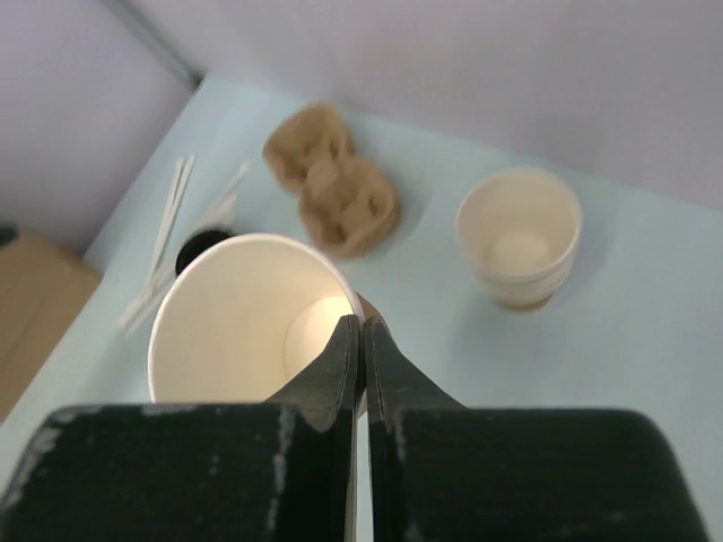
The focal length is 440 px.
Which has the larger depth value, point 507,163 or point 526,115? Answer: point 507,163
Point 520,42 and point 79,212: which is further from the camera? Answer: point 79,212
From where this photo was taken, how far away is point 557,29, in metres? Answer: 0.327 m
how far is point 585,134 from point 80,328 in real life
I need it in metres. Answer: 0.719 m
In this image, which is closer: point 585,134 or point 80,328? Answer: point 585,134
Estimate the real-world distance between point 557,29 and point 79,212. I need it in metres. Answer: 0.747 m
